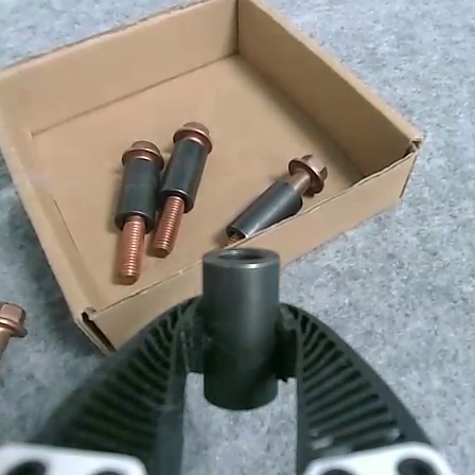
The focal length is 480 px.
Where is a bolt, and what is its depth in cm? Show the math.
Position in the image: (182, 177)
Edge pixels: (162, 185), (195, 193)
Size in the image = √((195 - 162)² + (193 - 185)²) = 34 px
True size ≈ 1.5 cm
Distance from the camera = focal length · true size / size in the image = 480 · 1.5 / 34 = 21.2 cm
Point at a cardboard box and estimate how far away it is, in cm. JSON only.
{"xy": [220, 62], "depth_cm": 29.9}
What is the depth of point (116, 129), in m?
0.265
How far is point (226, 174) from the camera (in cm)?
24.3
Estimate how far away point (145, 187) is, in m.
0.220
